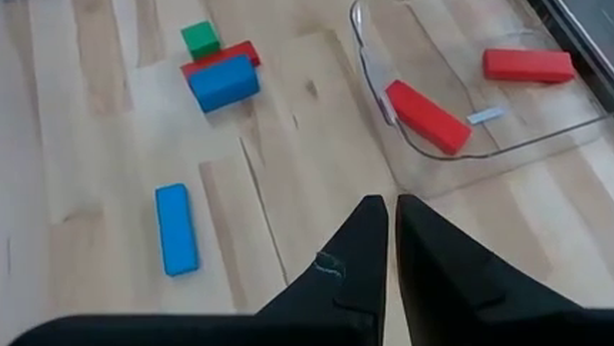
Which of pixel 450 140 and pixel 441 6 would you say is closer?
pixel 450 140

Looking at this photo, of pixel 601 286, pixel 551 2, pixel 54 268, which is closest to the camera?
pixel 601 286

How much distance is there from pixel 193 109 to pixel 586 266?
389mm

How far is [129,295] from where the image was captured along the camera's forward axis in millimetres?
398

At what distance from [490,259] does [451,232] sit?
1.2 centimetres

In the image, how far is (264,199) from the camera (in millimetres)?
425

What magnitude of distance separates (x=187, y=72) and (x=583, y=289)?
0.412 metres

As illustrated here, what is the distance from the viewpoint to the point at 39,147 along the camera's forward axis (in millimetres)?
457

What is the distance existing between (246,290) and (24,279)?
0.181 m

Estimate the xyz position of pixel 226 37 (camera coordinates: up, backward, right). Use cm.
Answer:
(14.5, -50.0, -8.6)

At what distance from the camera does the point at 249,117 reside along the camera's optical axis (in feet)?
1.506

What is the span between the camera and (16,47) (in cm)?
50.5

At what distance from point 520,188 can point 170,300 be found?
1.052 ft

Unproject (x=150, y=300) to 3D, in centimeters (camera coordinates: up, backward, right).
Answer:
(-10.2, -39.6, -12.5)

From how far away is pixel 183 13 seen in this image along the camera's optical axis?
0.516 metres

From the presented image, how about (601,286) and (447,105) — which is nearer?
(601,286)

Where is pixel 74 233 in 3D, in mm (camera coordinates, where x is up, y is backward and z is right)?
(-51, -422, -197)

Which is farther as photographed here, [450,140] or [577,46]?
[577,46]

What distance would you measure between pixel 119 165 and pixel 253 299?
0.178 m

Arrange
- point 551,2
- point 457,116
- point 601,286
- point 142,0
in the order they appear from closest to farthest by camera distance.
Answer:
point 601,286 → point 457,116 → point 551,2 → point 142,0

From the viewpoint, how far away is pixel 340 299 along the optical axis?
0.062m

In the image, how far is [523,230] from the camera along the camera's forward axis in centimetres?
40.0

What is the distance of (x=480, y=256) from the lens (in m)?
0.073
